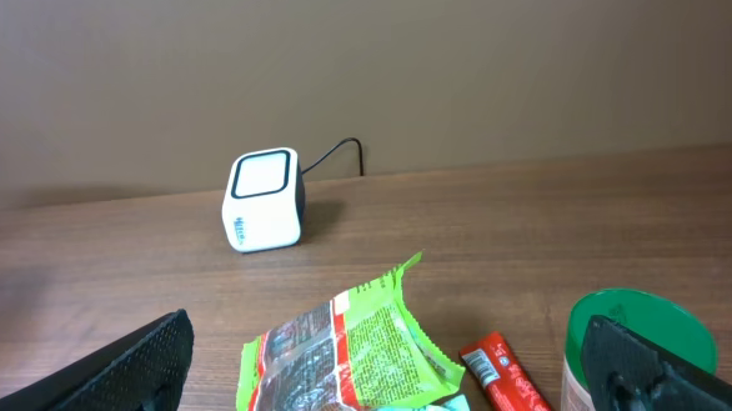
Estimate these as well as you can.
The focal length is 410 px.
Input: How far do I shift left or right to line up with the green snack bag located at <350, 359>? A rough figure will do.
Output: Left: 2cm
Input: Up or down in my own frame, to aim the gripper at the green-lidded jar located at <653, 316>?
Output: Down
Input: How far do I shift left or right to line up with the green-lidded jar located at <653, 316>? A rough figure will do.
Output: Right: 14cm
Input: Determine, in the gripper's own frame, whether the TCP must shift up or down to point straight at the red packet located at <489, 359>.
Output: Down
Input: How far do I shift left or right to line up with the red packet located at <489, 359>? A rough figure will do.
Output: Right: 7cm
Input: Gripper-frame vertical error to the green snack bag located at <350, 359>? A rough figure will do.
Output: Down: 13cm
